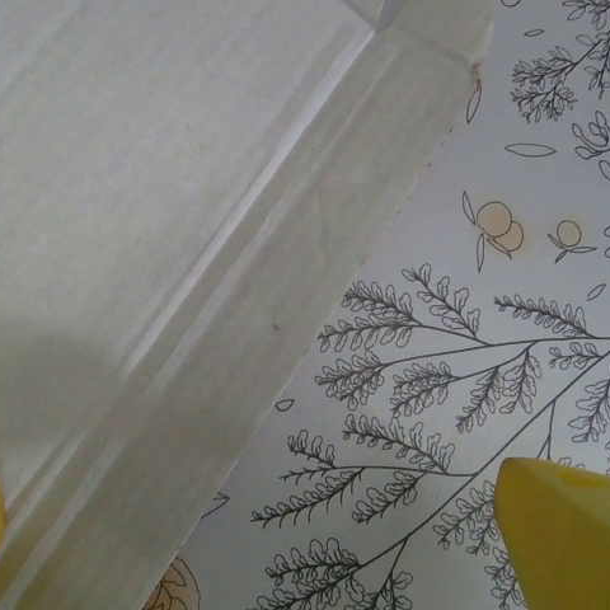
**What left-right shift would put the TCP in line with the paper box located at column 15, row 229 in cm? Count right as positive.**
-4.7

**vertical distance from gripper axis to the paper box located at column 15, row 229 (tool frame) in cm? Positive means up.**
+4.1

